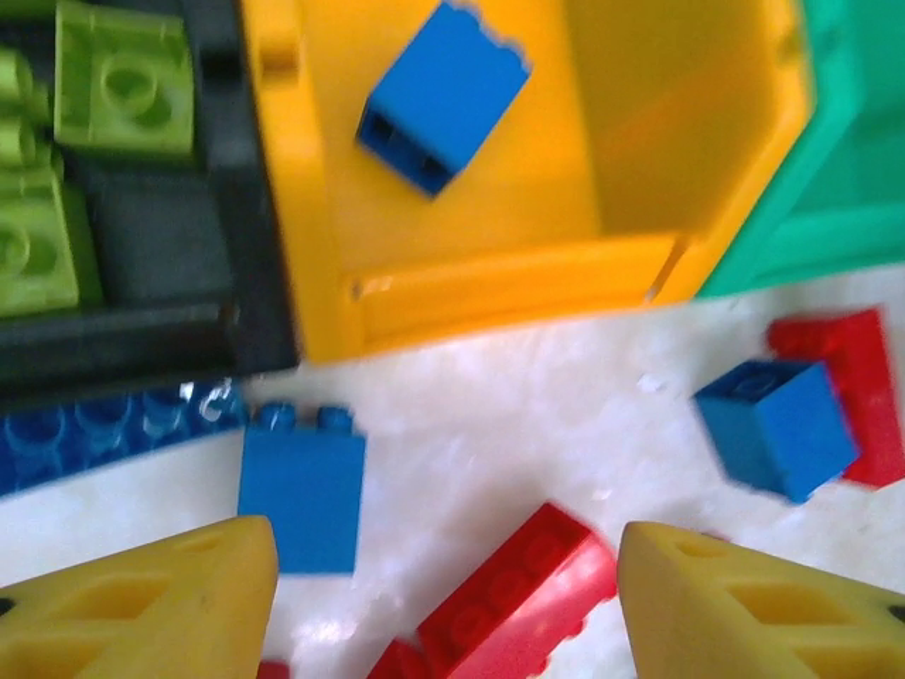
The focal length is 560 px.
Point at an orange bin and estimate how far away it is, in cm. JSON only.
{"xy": [655, 119], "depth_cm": 16.3}
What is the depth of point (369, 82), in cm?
17.7
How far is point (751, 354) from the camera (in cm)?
22.0
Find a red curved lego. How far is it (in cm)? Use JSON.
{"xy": [843, 340], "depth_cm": 19.3}
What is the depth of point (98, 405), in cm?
14.1
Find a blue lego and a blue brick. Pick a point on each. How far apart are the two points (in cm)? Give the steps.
Blue lego: at (431, 112), depth ≈ 14.9 cm
Blue brick: at (303, 474), depth ≈ 14.6 cm
Offset in the image plane ≈ 10.2 cm
Depth offset = 14.9 - 14.6 = 0.3 cm
Straight-line distance = √(offset in the image plane² + depth offset²) = √(10.2² + 0.3²) = 10.2 cm
